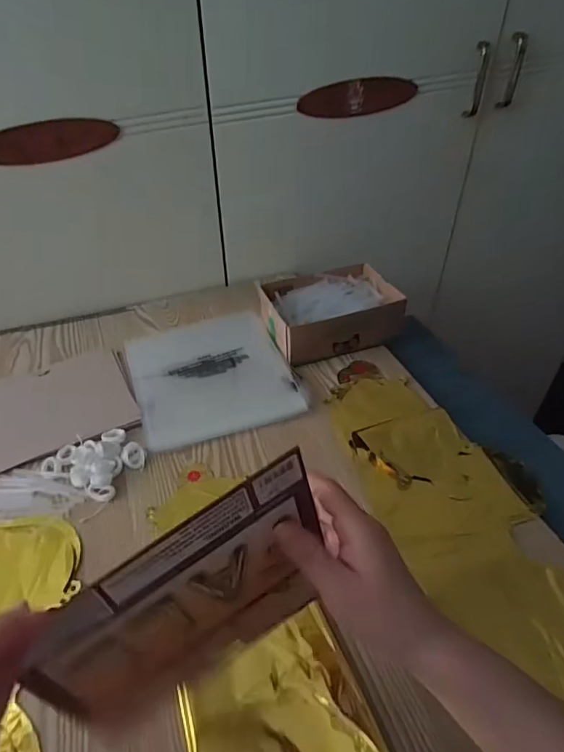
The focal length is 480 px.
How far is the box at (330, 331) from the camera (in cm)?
70.9
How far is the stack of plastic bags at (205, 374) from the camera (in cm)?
67.0
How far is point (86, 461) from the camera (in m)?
0.557
